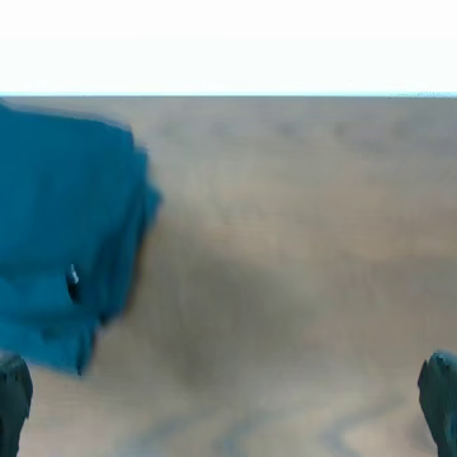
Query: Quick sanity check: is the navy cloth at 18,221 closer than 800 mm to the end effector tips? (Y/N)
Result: Y
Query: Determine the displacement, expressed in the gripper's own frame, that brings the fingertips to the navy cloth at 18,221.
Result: left: 229 mm; down: 119 mm; forward: 337 mm
